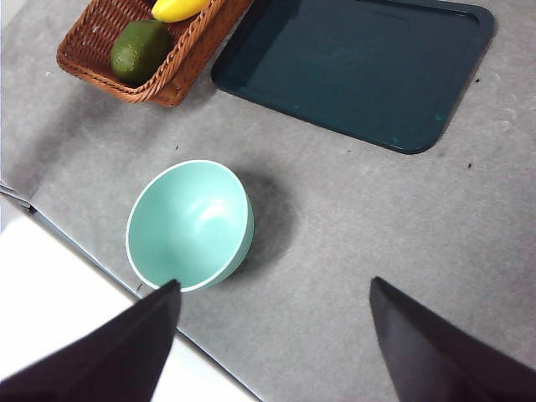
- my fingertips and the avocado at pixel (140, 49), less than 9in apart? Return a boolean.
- False
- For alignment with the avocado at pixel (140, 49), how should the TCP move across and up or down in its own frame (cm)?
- Left 15.6cm and up 7.5cm.
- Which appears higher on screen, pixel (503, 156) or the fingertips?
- Pixel (503, 156).
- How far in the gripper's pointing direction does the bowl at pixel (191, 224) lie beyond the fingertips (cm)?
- About 24.4cm.
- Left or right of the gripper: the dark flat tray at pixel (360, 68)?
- Right.
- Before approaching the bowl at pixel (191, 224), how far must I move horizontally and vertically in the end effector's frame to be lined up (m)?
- Left 0.085m and down 0.090m.
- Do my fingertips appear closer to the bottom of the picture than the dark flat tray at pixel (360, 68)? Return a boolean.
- True.
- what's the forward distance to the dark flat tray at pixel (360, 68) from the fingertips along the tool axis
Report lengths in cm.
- About 30.1cm.
